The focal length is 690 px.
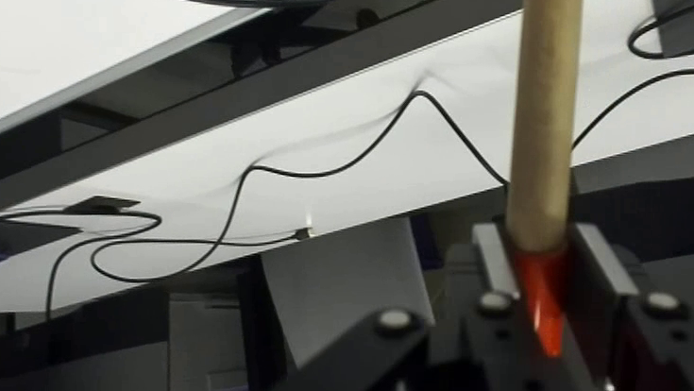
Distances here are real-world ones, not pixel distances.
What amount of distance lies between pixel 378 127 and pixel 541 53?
719mm

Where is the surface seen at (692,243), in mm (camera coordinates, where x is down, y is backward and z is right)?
(45, -635, 329)

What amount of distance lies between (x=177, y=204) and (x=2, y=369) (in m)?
0.35

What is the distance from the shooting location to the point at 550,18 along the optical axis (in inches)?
5.95

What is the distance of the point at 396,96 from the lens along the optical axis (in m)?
0.78

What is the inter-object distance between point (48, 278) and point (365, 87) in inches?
38.53

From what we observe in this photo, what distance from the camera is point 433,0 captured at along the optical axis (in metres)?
0.65

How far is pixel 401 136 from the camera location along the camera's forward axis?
3.012 feet

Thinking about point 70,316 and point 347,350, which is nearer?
point 347,350

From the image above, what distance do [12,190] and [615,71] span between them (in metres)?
0.78

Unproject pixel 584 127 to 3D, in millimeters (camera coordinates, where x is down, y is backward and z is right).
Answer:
(-102, -1000, 353)

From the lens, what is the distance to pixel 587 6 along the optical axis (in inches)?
24.93

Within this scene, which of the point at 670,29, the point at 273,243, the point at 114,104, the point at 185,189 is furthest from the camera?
the point at 273,243

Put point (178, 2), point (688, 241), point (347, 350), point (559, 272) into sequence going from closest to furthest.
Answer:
point (347, 350)
point (559, 272)
point (178, 2)
point (688, 241)

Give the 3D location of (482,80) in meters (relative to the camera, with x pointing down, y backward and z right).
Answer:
(-0.131, -0.776, 0.154)

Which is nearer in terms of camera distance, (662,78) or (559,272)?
(559,272)

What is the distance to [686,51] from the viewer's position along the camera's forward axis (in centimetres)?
76.1

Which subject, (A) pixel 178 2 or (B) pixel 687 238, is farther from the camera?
(B) pixel 687 238

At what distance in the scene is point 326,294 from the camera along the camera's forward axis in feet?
5.66

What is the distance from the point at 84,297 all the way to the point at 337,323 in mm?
600

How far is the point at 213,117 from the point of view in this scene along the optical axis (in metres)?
0.78

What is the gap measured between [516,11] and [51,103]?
1.433 ft

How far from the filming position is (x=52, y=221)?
1.06m
